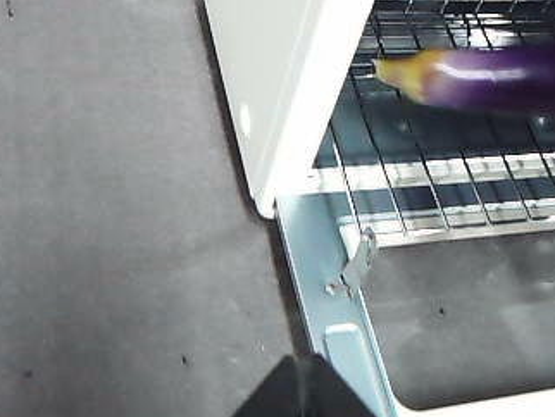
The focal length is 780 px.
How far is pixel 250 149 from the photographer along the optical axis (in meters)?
0.42

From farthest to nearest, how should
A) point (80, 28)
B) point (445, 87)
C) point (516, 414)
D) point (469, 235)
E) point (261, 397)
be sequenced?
point (80, 28) > point (469, 235) > point (516, 414) > point (445, 87) > point (261, 397)

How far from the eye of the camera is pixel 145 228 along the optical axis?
0.44m

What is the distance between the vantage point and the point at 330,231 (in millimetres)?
418

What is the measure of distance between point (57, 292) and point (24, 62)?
0.16 m

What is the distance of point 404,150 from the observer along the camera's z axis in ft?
1.45

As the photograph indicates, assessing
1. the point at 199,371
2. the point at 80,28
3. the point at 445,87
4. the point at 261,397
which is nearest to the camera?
the point at 261,397

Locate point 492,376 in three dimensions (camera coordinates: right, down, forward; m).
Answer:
(0.118, 0.092, 0.428)

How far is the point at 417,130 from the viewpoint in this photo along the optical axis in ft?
1.47

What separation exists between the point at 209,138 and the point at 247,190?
0.04 meters

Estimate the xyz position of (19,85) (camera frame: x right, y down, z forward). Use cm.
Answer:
(-15.5, -7.4, 47.7)

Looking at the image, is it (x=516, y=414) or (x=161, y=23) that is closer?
(x=516, y=414)

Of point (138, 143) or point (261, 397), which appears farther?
point (138, 143)

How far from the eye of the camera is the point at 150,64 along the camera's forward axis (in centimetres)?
50.8

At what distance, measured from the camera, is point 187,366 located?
39.9cm

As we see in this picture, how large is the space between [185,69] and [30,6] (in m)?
0.11

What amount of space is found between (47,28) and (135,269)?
0.607ft

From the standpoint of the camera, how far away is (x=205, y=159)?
1.552 feet

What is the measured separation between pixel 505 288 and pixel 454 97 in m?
0.16

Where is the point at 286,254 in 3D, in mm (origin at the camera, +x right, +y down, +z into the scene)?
(5, 24, 406)

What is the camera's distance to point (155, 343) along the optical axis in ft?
1.32

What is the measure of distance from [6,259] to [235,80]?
15.5 centimetres

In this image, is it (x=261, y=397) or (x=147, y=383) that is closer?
(x=261, y=397)
